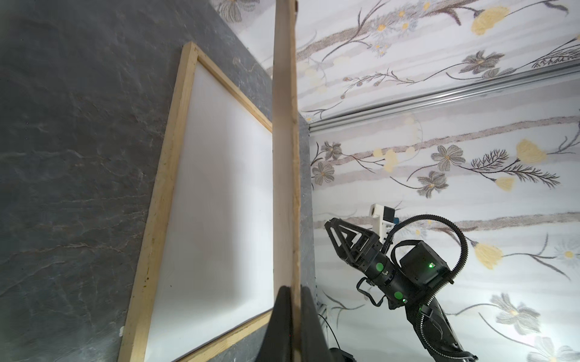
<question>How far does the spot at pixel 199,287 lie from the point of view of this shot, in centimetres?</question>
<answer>30.0 cm</answer>
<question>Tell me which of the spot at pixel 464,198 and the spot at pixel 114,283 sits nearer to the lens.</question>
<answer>the spot at pixel 114,283</answer>
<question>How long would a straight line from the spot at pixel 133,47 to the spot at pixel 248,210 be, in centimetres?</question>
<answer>29.6 cm</answer>
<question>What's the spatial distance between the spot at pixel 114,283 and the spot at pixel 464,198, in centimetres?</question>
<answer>92.4 cm</answer>
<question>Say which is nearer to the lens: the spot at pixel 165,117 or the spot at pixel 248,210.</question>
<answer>the spot at pixel 165,117</answer>
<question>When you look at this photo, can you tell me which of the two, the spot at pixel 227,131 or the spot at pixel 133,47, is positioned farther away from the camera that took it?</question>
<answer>the spot at pixel 227,131</answer>
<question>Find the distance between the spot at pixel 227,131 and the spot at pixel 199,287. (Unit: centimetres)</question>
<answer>25.7 cm</answer>
